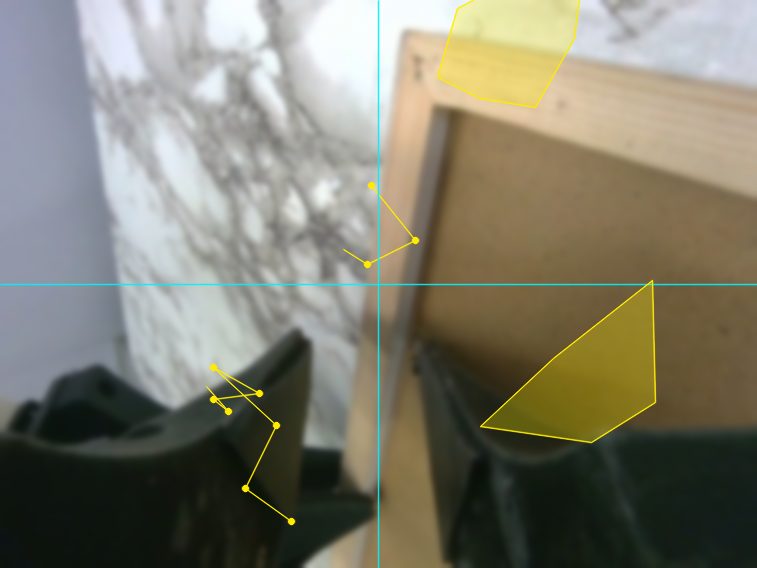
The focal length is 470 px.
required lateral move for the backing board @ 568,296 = right
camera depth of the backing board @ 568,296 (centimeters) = 11.1
